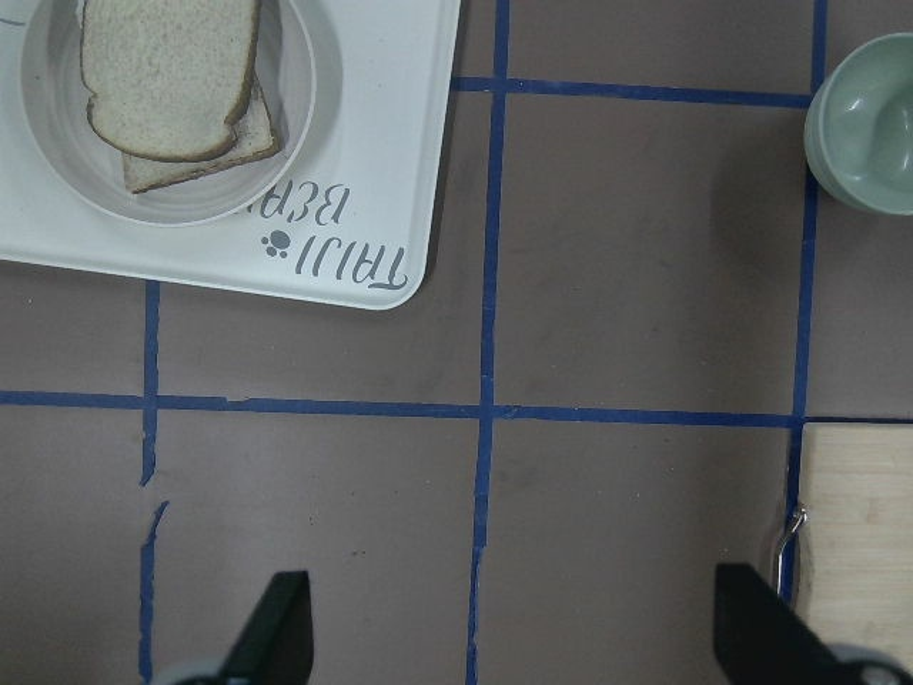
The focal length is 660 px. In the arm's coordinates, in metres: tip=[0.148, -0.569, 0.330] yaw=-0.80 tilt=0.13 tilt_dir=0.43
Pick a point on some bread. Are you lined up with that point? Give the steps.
Bread: pixel (166, 63)
Going straight down, the gripper lands at: (459, 427)
Gap right in the image ≈ -0.184 m
Gap up in the image ≈ 0.244 m
Image right, in the arm's axes = (cos(yaw), sin(yaw)) = (cos(-0.80), sin(-0.80)) = (0.697, -0.717)
Image up, in the arm's axes = (-sin(yaw), cos(yaw)) = (0.717, 0.697)
Move = gap right · image right + gap up · image up = -0.184 · (0.697, -0.717) + 0.244 · (0.717, 0.697) = (0.047, 0.302) m
Goal = tip + move = (0.148, -0.569) + (0.047, 0.302) = (0.195, -0.267) m
Distance to move = √(0.047² + 0.302²) = 0.306 m
Lined up (within 0.02 m)? 0.306 ≥ 0.02, so no
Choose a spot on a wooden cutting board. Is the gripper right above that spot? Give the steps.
Wooden cutting board: pixel (858, 464)
Going straight down, the gripper lands at: (459, 427)
Gap right in the image ≈ 0.289 m
Gap up in the image ≈ -0.035 m
Image right, in the arm's axes = (cos(yaw), sin(yaw)) = (cos(-0.80), sin(-0.80)) = (0.697, -0.717)
Image up, in the arm's axes = (-sin(yaw), cos(yaw)) = (0.717, 0.697)
Move = gap right · image right + gap up · image up = 0.289 · (0.697, -0.717) + (-0.035) · (0.717, 0.697) = (0.176, -0.232) m
Goal = tip + move = (0.148, -0.569) + (0.176, -0.232) = (0.324, -0.801) m
Distance to move = √(0.176² + (-0.232)²) = 0.291 m
Lined up (within 0.02 m)? 0.291 ≥ 0.02, so no
